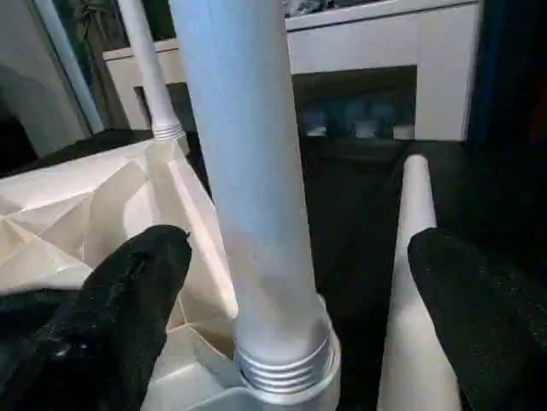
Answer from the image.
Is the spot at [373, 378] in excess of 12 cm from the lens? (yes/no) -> Yes
